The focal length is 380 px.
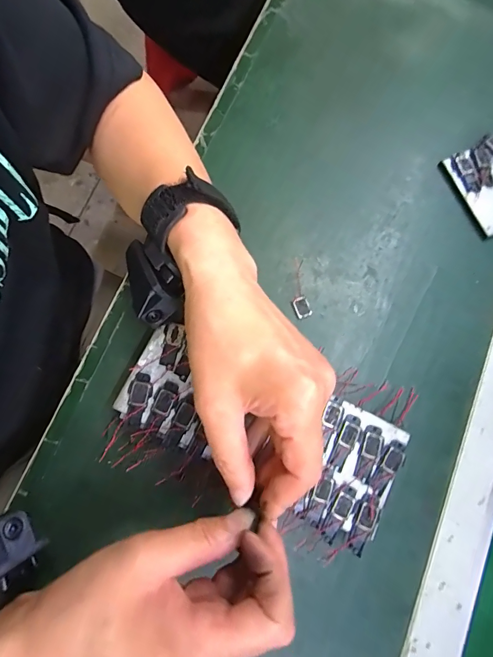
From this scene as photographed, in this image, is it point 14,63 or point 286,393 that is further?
point 14,63

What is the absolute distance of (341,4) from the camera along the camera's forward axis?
14.94 inches

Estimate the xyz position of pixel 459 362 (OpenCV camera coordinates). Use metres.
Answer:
(0.176, 0.028, 0.312)

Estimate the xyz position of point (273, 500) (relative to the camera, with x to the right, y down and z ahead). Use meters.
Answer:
(0.014, 0.090, 0.197)

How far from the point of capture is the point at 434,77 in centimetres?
37.0

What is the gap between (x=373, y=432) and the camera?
27.4 cm

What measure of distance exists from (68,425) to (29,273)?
0.122 meters

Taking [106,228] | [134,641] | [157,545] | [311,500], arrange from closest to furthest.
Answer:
[134,641], [157,545], [311,500], [106,228]

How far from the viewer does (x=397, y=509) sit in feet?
0.967

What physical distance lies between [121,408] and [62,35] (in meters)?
0.247

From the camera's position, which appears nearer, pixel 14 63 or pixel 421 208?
pixel 14 63

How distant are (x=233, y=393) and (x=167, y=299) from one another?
93mm

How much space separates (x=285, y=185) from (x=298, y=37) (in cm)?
16.0

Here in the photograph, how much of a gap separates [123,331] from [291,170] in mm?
205

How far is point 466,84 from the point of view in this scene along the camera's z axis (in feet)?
1.201

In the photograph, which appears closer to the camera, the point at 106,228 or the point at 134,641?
the point at 134,641

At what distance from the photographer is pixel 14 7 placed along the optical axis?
0.694ft

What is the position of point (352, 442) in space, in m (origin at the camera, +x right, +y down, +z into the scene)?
(0.076, 0.082, 0.271)

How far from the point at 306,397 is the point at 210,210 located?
0.129 meters

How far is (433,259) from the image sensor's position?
1.082 ft

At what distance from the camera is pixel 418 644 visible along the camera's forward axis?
0.882 ft

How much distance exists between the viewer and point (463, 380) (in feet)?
1.010

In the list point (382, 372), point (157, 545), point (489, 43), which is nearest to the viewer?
point (157, 545)
